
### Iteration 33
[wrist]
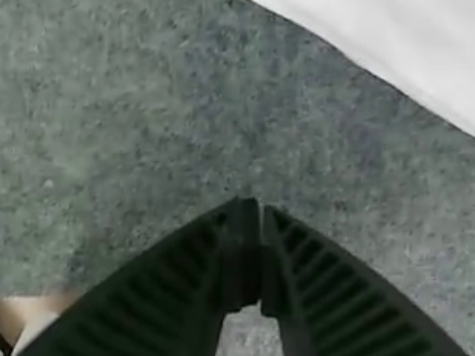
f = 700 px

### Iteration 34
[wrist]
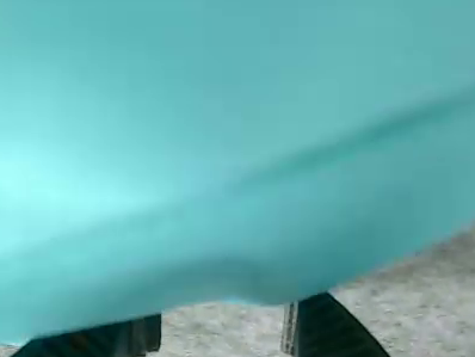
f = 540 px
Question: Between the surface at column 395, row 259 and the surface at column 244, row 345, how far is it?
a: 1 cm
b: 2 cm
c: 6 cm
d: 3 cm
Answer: c: 6 cm

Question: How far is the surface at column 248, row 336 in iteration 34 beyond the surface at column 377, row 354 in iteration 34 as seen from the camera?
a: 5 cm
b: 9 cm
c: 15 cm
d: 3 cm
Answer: a: 5 cm

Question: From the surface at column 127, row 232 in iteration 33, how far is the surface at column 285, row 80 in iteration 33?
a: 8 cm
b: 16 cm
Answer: a: 8 cm

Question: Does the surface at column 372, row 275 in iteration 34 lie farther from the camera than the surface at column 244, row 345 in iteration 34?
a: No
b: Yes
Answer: a: No

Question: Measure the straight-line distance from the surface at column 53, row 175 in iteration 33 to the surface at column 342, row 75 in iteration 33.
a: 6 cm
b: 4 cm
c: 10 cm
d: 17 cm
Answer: c: 10 cm

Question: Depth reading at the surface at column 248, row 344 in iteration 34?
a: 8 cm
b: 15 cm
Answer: b: 15 cm

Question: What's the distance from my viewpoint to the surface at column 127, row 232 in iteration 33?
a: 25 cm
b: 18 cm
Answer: a: 25 cm

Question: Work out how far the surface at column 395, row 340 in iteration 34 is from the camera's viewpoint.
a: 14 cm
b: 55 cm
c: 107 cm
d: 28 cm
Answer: a: 14 cm

